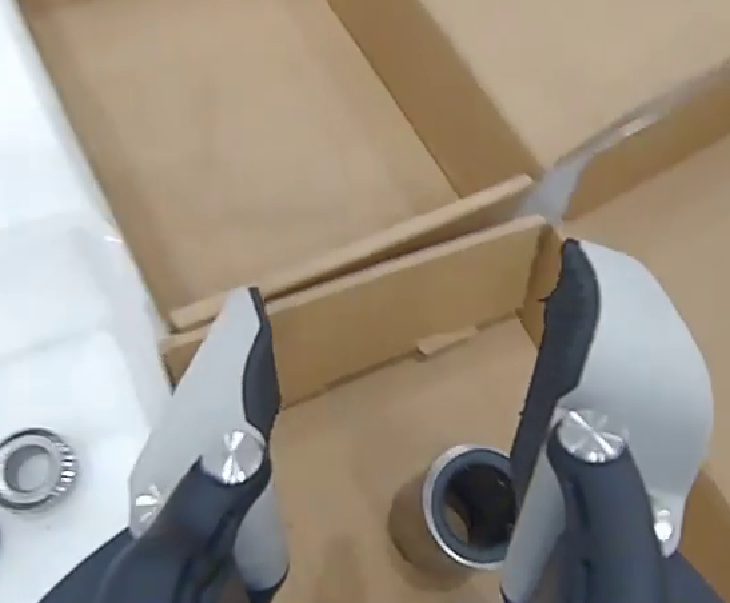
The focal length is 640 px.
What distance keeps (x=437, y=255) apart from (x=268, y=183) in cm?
13.1

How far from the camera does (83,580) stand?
82 mm

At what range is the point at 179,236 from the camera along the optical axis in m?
0.360

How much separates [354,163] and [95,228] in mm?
180

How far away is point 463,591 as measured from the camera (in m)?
0.306

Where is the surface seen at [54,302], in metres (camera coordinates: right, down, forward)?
(-0.148, 0.000, 0.304)

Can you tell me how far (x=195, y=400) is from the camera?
0.323 ft

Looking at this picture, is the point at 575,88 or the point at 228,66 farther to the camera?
the point at 228,66

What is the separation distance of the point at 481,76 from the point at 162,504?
32.7 centimetres

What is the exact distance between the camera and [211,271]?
35.4 cm

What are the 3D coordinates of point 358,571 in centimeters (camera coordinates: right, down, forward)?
(-0.5, 12.8, 30.4)

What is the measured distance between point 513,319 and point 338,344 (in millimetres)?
113

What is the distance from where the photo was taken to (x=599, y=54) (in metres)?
0.353

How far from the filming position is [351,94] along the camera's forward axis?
0.419 metres

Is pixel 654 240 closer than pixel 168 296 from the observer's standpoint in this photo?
Yes

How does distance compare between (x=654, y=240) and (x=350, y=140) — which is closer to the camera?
(x=654, y=240)

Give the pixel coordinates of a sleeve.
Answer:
(450, 522)

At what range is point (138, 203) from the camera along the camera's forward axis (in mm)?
366
